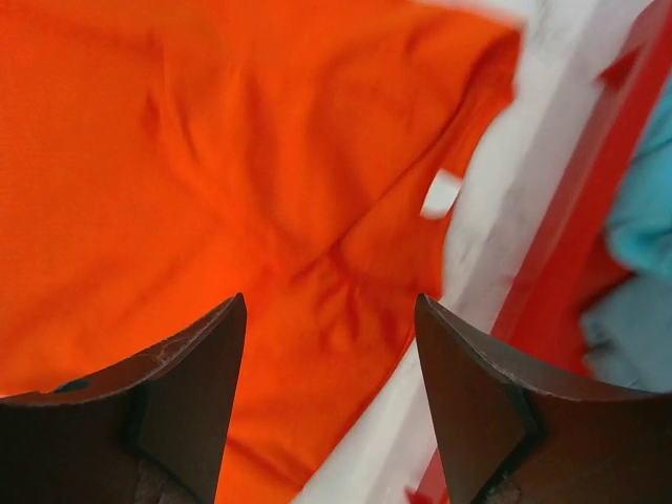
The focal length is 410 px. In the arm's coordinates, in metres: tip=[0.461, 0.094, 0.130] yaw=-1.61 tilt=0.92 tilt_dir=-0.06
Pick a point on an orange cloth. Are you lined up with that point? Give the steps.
Orange cloth: pixel (202, 151)
Going straight down, the gripper lands at: (324, 296)
Gap right in the picture ≈ -0.077 m
Gap up in the picture ≈ 0.091 m
Picture right, in the arm's axes = (cos(yaw), sin(yaw)) = (cos(-1.61), sin(-1.61)) = (-0.039, -0.999)
Picture up, in the arm's axes = (-sin(yaw), cos(yaw)) = (0.999, -0.039)
Move = gap right · picture right + gap up · picture up = -0.077 · (-0.039, -0.999) + 0.091 · (0.999, -0.039) = (0.094, 0.073) m
Target = tip + move = (0.461, 0.094) + (0.094, 0.073) = (0.555, 0.167) m
Length of the move = √(0.094² + 0.073²) = 0.119 m
Lined up (within 0.02 m)? 0.119 ≥ 0.02, so no
